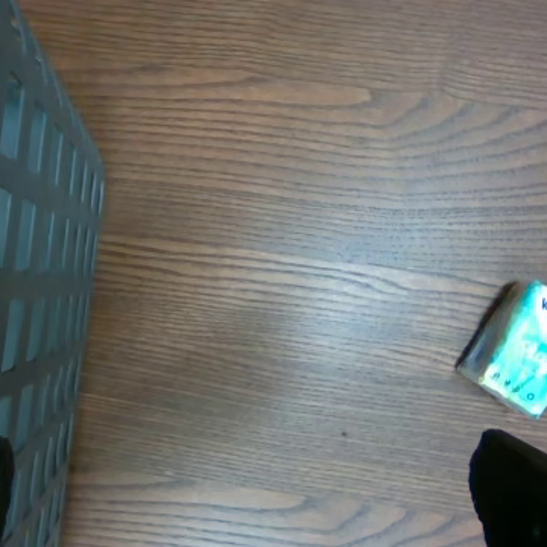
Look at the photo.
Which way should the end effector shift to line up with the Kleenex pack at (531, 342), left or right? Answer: Measured against the claw, the Kleenex pack at (531, 342) lies right.
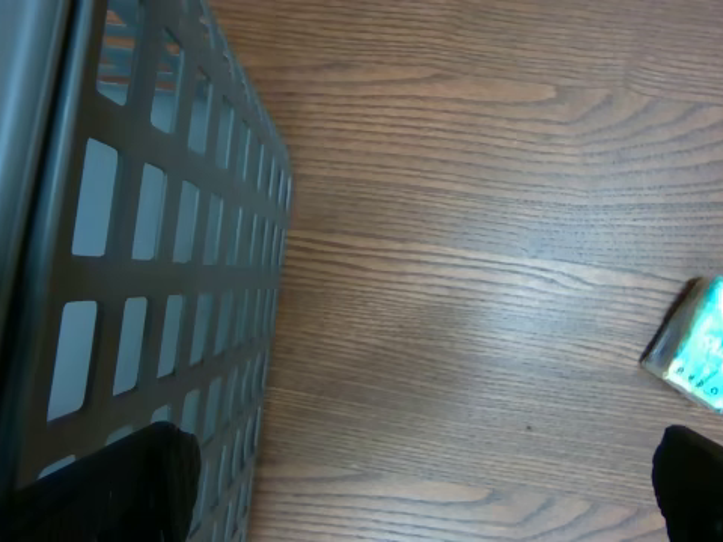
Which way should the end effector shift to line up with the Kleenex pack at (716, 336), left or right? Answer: Measured against the claw, the Kleenex pack at (716, 336) lies right.
